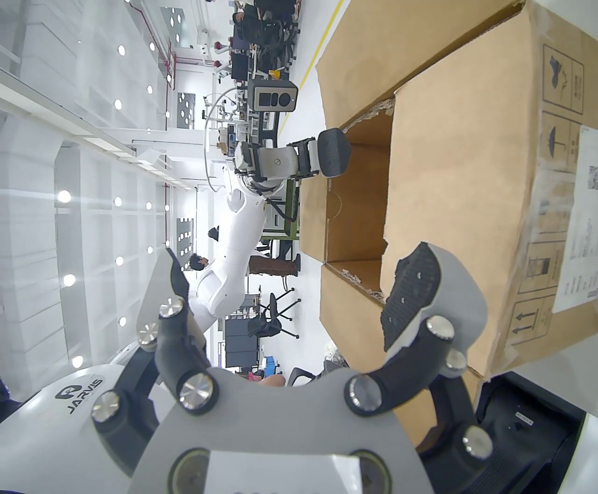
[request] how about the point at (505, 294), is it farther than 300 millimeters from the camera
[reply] Nope
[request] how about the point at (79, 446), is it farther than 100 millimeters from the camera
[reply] Yep
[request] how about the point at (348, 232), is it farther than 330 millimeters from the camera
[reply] Yep
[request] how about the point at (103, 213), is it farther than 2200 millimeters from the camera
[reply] Yep
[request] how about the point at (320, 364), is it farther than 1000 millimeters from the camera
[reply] Yep
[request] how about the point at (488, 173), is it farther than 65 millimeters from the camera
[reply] Yep
